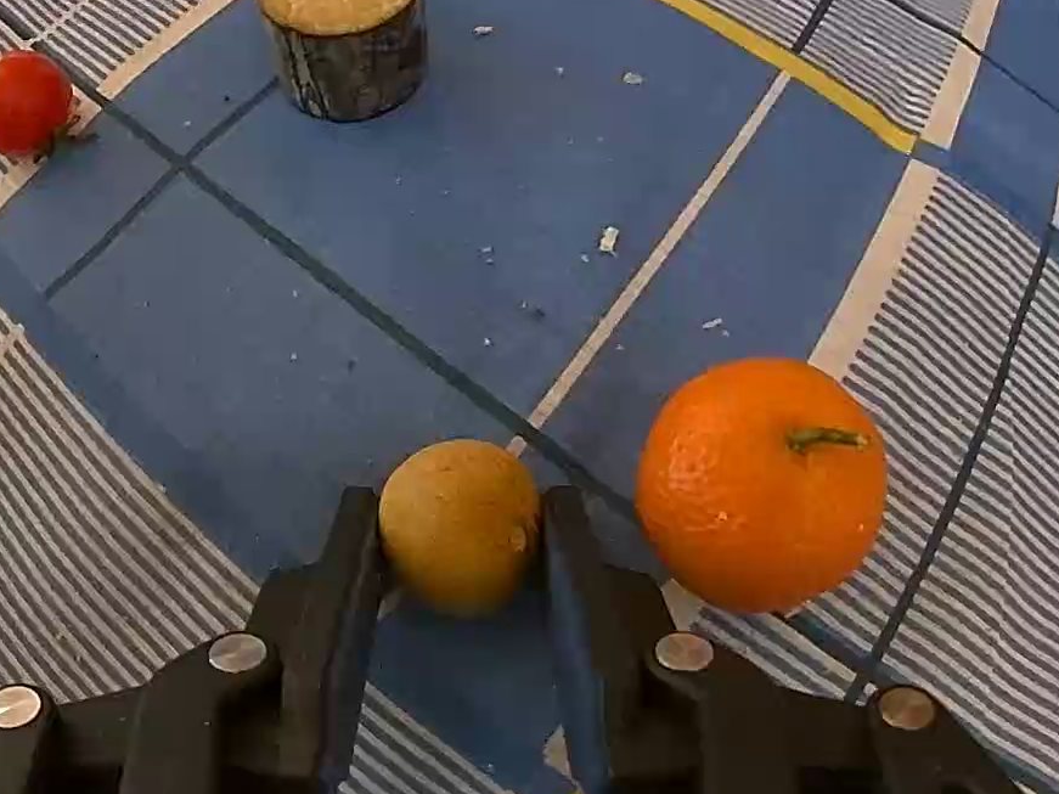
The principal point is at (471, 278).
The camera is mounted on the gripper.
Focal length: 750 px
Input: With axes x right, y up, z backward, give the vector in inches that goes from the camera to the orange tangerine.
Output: (1.6, -0.9, -3.6)
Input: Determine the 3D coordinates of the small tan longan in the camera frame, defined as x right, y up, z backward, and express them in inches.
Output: (0.0, -1.2, -3.9)
